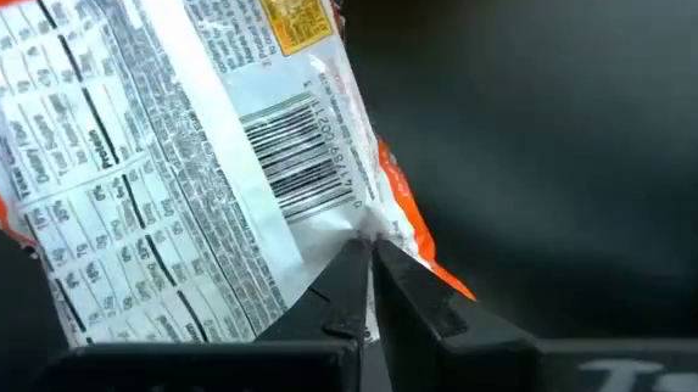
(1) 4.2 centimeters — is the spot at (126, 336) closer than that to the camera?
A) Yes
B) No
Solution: B
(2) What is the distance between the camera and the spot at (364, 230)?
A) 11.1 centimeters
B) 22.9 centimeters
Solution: A
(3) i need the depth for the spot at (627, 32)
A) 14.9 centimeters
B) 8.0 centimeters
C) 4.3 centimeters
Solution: A
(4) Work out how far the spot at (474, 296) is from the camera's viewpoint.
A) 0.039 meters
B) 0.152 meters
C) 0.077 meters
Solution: B
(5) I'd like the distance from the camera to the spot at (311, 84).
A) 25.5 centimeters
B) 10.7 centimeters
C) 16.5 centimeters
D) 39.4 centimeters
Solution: B
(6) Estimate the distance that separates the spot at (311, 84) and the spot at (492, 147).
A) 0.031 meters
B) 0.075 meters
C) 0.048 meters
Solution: B
